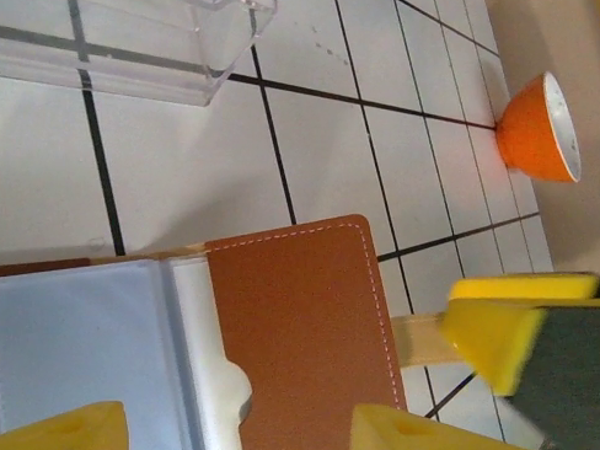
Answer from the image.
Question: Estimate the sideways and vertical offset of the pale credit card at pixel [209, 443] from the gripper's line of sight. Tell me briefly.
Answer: Approximately 0.8 cm left and 5.4 cm down.

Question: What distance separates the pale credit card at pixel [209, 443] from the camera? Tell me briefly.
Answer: 15.8 cm from the camera.

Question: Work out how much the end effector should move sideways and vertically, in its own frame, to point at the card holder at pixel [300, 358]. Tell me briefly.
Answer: Shift 2.2 cm right and 3.5 cm down.

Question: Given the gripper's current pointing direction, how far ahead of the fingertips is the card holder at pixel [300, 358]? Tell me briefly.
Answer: Close to 6.4 cm.

